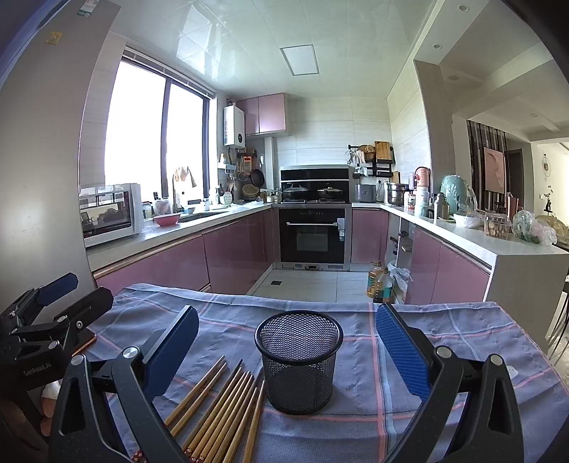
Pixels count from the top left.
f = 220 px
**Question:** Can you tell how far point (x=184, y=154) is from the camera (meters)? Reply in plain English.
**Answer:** The depth is 1.90 metres.

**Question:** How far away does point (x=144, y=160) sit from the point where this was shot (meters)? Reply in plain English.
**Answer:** About 1.37 metres.

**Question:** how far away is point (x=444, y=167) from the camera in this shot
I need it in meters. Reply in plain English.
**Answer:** About 1.35 metres.

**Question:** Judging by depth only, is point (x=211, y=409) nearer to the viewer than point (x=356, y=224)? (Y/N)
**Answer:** Y

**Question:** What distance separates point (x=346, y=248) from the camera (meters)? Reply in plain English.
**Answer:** Maybe 2.38 metres.

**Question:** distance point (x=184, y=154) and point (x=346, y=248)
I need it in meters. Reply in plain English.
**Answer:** Estimated: 2.01 metres.

